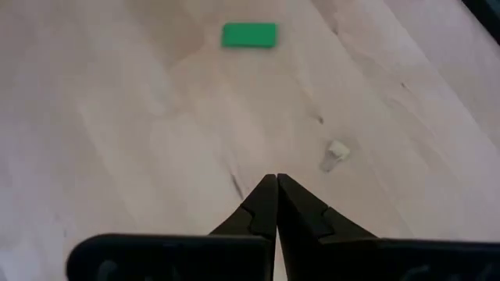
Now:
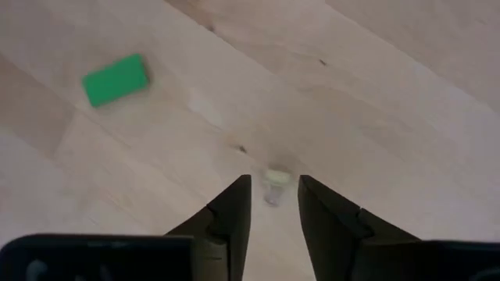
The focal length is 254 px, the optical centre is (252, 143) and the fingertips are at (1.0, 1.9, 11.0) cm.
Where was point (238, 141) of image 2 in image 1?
[319, 113]
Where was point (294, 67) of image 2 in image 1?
[381, 80]
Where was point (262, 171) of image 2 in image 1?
[329, 142]
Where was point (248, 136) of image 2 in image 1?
[329, 112]
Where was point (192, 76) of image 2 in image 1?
[306, 55]
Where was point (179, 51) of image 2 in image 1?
[305, 35]
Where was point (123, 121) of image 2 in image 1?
[239, 63]
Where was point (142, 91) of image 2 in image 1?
[264, 49]
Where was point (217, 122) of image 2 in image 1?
[310, 94]
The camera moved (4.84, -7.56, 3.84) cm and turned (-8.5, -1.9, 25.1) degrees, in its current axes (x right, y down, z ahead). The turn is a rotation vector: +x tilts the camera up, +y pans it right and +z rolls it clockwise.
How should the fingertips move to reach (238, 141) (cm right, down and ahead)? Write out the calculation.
Match in image 1: (319, 113)
Lens distortion: small
Without the rotation = (319, 113) rotated by (8.5, 1.9, -25.1) degrees = (302, 46)
Disparity in y = 46 − 141 = -95 px
Pixels from centre = 46 − 143 = -97 px
Depth = (focal length × move down − pixels from centre × move ahead) ÷ disparity = (254 × (-7.56) − (-97) × 3.84) ÷ (-95) = (-1920.24 − (-372.48)) ÷ (-95) = -1547.76 ÷ (-95) = 16.3 cm
Right of the camera = (x − centre x) × depth ÷ focal length = (238 − 252) × 16.3 ÷ 254 = -0.9 cm
Down from the camera = (y − centre y) × depth ÷ focal length = (141 − 143) × 16.3 ÷ 254 = -0.1 cm
Offset = (right, down, depth) − fingertips = (-0.9, -0.1, 16.3) − (1.0, 1.9, 11.0) = (-1.9, -2.0, 5.3) cm
Would closing now pinch that exact spot? no
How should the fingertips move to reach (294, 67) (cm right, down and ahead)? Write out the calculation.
Match in image 1: (381, 80)
Lens distortion: small
Without the rotation = (381, 80) rotated by (8.5, 1.9, -25.1) degrees = (350, -18)
Disparity in y = -18 − 67 = -85 px
Pixels from centre = -18 − 143 = -161 px
Depth = (focal length × move down − pixels from centre × move ahead) ÷ disparity = (254 × (-7.56) − (-161) × 3.84) ÷ (-85) = (-1920.24 − (-618.24)) ÷ (-85) = -1302 ÷ (-85) = 15.3 cm
Right of the camera = (x − centre x) × depth ÷ focal length = (294 − 252) × 15.3 ÷ 254 = 2.5 cm
Down from the camera = (y − centre y) × depth ÷ focal length = (67 − 143) × 15.3 ÷ 254 = -4.6 cm
Offset = (right, down, depth) − fingertips = (2.5, -4.6, 15.3) − (1.0, 1.9, 11.0) = (1.5, -6.5, 4.3) cm
Would closing now pinch that exact spot? no
